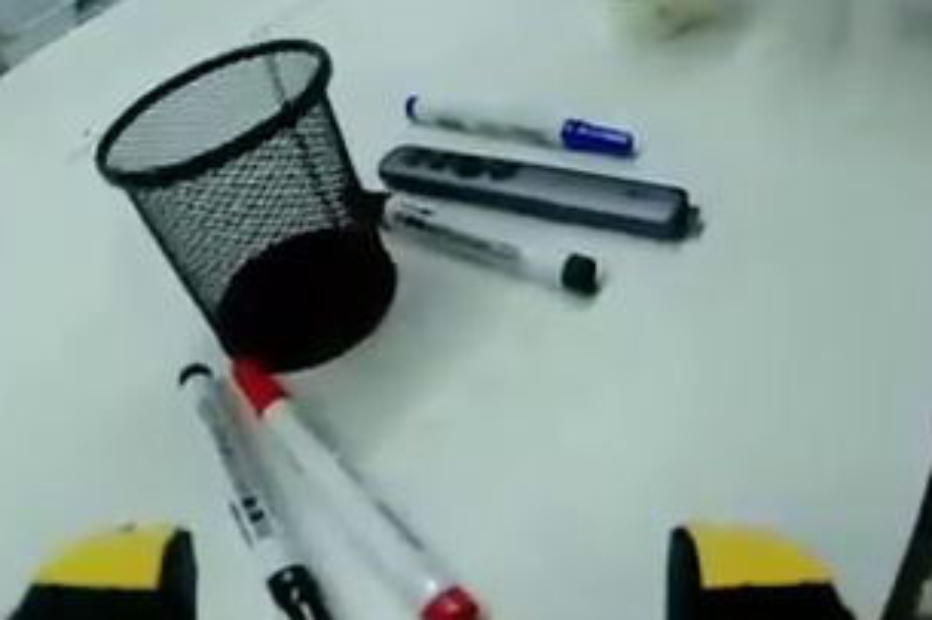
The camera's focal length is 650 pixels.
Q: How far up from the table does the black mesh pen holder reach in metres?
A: approximately 0.097m
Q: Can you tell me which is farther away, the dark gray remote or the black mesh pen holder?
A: the dark gray remote
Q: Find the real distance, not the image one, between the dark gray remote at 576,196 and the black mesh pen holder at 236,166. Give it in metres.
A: approximately 0.138m
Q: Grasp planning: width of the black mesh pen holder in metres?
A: approximately 0.070m
